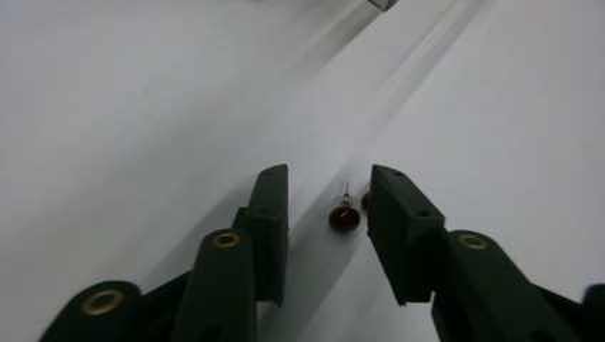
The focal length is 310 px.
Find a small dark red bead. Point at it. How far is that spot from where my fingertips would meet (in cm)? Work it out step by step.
Where the fingertips would meet: pixel (329, 191), depth ≈ 11.4 cm
Small dark red bead: pixel (346, 217), depth ≈ 12.0 cm
Ahead = object depth - fingertip depth = 12.0 - 11.4 = 0.6 cm
Right of the fingertips ≈ 0.7 cm
Down from the fingertips ≈ 1.0 cm
Distance = √(ahead² + right² + down²) = √(0.6² + 0.7² + 1.0²) = 1.4 cm
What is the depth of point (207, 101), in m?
0.137
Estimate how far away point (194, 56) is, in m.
0.145
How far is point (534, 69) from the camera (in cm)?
17.3
